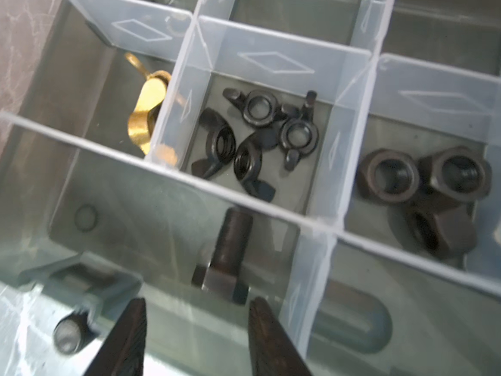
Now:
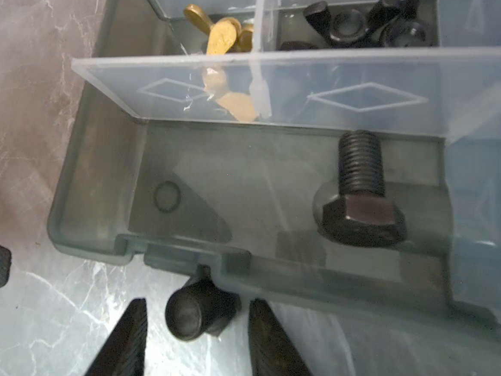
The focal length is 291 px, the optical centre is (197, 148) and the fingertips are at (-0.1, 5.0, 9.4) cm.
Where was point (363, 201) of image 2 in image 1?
[217, 276]
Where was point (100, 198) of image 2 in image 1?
[29, 203]
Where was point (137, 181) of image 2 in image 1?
[62, 196]
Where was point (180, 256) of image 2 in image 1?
[68, 298]
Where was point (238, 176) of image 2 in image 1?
[147, 215]
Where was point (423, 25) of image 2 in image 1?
[313, 128]
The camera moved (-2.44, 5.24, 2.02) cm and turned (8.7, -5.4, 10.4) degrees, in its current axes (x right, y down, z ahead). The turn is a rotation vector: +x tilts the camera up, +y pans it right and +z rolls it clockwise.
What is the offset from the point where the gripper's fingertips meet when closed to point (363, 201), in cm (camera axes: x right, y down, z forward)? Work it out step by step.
In image 1: (217, 276)
Lens distortion: small
Corrected for the turn = (217, 276) rotated by (-8.7, 5.4, -10.4) degrees = (277, 326)
Parallax in y = 326 − 201 = 125 px
Pixels from centre = 326 − 148 = 178 px
Depth = (focal length × move down − pixels from centre × move ahead) ÷ parallax = (291 × 5.24 − 178 × 2.02) ÷ 125 = (1524.84 − 359.56) ÷ 125 = 1165.28 ÷ 125 = 9.3 cm
Right of the camera = (x − centre x) × depth ÷ focal length = (363 − 197) × 9.3 ÷ 291 = 5.3 cm
Down from the camera = (y − centre y) × depth ÷ focal length = (201 − 148) × 9.3 ÷ 291 = 1.7 cm
Offset = (right, down, depth) − fingertips = (5.3, 1.7, 9.3) − (-0.1, 5.0, 9.4) = (5.4, -3.3, -0.1) cm
If I closed now, would that point be between the fingertips? no
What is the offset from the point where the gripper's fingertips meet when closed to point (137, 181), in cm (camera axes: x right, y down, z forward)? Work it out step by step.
In image 1: (62, 196)
Lens distortion: small
Corrected for the turn = (62, 196) rotated by (-8.7, 5.4, -10.4) degrees = (104, 262)
Parallax in y = 262 − 181 = 81 px
Pixels from centre = 262 − 148 = 114 px
Depth = (focal length × move down − pixels from centre × move ahead) ÷ parallax = (291 × 5.24 − 114 × 2.02) ÷ 81 = (1524.84 − 230.28) ÷ 81 = 1294.56 ÷ 81 = 16.0 cm
Right of the camera = (x − centre x) × depth ÷ focal length = (137 − 197) × 16.0 ÷ 291 = -3.3 cm
Down from the camera = (y − centre y) × depth ÷ focal length = (181 − 148) × 16.0 ÷ 291 = 1.8 cm
Offset = (right, down, depth) − fingertips = (-3.3, 1.8, 16.0) − (-0.1, 5.0, 9.4) = (-3.2, -3.2, 6.6) cm
If I closed now, would that point be between the fingertips? no
